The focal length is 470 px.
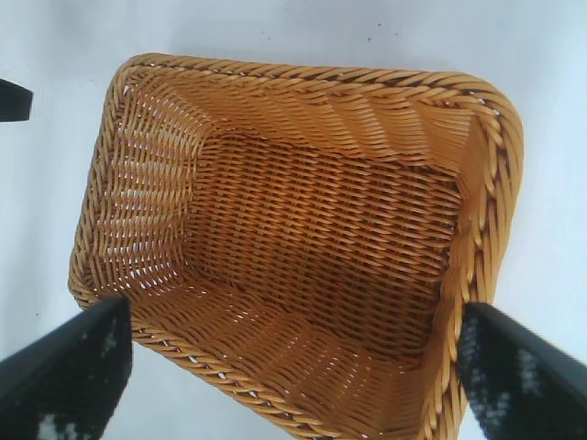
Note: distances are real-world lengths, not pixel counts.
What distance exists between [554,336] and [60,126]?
503mm

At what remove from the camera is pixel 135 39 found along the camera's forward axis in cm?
46.2

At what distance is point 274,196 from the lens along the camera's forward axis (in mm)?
354

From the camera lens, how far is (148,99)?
0.347m

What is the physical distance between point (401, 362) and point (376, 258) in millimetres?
65

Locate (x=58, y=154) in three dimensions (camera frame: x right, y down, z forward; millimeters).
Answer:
(-259, -60, 517)

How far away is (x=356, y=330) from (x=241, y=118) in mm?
171

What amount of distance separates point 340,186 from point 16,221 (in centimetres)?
42.2

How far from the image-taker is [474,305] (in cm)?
11.5

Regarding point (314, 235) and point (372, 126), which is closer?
point (372, 126)

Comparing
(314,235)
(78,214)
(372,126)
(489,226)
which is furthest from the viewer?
(78,214)

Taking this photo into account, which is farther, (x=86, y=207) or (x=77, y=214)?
(x=77, y=214)

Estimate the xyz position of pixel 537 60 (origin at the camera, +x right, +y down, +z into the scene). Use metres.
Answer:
(0.139, -0.086, 0.272)

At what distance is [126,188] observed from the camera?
0.355 metres

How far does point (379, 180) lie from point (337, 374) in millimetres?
124

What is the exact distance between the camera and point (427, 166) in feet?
0.955

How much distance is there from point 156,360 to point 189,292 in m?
0.097

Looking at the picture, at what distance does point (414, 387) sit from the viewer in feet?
0.816

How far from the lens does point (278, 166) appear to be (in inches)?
13.99

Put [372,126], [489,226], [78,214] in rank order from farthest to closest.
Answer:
[78,214], [372,126], [489,226]

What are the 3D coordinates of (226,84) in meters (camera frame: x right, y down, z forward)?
(-0.043, -0.077, 0.291)

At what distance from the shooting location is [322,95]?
254mm
